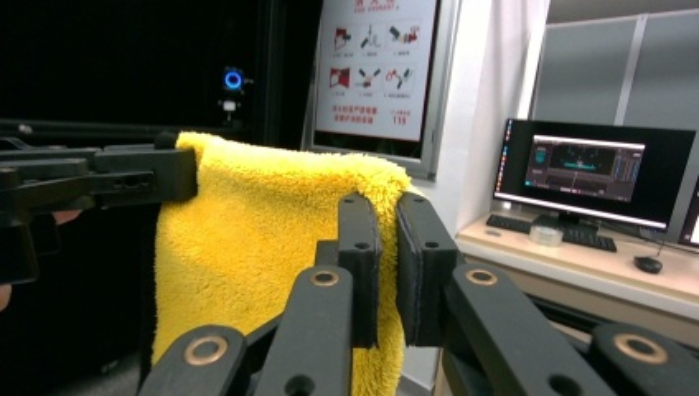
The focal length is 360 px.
The range from the camera to the surface at (467, 147) is 1.23 m.
In the depth comparison of the surface at (541, 109) and the wall poster at (375, 66), the closer one is the wall poster at (375, 66).
In the real scene, the surface at (541, 109) and the wall poster at (375, 66) are separated by 0.85 m, point to point.
Looking through the camera, the surface at (89, 48) is about 1.01 m away.
